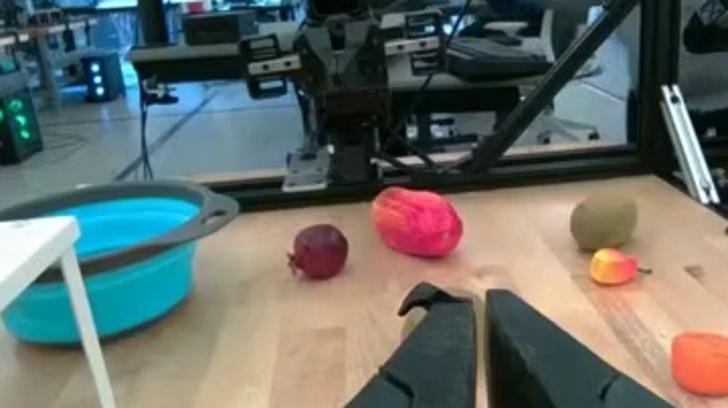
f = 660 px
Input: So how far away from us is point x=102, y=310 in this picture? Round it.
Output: Its depth is about 47 cm.
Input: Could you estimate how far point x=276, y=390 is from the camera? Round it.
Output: Looks like 43 cm.
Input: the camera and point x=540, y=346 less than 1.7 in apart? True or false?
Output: False
